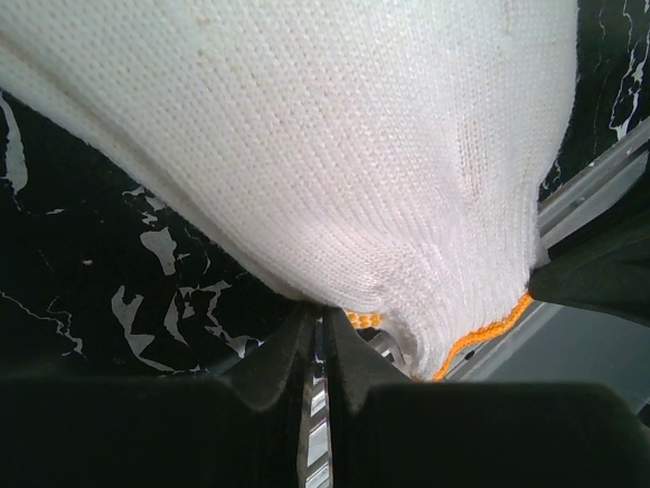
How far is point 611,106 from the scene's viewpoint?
213 millimetres

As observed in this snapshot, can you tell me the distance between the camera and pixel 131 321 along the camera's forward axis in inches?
4.55

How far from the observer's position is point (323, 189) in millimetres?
114

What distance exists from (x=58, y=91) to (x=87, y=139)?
0.036ft

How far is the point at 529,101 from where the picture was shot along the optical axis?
5.58 inches

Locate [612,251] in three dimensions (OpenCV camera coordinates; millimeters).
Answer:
(102, 3, 156)

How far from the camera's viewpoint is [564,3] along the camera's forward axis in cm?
13.5

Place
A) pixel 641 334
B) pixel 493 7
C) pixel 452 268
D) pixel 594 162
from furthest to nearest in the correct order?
pixel 641 334
pixel 594 162
pixel 452 268
pixel 493 7

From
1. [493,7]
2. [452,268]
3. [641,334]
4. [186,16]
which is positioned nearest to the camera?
[186,16]

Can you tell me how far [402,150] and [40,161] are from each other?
0.284 ft

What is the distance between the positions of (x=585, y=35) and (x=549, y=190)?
6.9 cm

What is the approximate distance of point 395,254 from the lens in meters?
0.135

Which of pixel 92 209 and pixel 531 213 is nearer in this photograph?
pixel 92 209

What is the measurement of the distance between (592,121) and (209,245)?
7.52 inches

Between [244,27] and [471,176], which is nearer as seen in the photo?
[244,27]

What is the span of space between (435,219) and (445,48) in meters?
0.049

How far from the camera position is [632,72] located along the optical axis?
0.211 m

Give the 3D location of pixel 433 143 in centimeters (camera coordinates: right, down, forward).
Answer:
(3.1, -2.9, 12.8)

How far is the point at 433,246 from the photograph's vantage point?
0.143 m

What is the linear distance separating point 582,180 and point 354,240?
16.6 centimetres

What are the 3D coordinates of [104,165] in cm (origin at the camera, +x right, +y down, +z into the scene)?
(-4.9, -1.7, 9.6)

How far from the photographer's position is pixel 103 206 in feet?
0.328

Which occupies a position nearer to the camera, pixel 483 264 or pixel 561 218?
pixel 483 264
